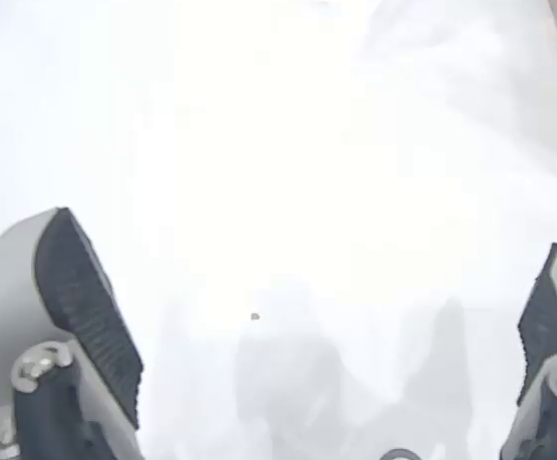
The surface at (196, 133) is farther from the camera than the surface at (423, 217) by 1.7 in.
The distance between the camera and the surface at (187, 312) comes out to 8.2 in.
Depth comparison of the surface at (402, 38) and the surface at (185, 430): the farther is the surface at (402, 38).
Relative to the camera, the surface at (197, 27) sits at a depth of 11.1 in.
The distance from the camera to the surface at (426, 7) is 10.1 in.
